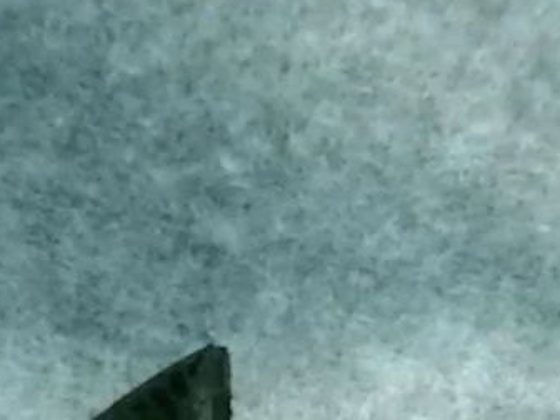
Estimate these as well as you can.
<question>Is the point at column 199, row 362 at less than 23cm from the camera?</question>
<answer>yep</answer>
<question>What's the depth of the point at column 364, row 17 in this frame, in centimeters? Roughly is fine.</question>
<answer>11cm</answer>
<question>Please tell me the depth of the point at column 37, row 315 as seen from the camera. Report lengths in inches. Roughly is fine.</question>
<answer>5in</answer>
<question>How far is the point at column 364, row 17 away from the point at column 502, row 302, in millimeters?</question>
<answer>51mm</answer>
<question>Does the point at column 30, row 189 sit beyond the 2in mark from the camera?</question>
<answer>yep</answer>
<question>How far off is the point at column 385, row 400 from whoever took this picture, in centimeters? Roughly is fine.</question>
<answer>13cm</answer>
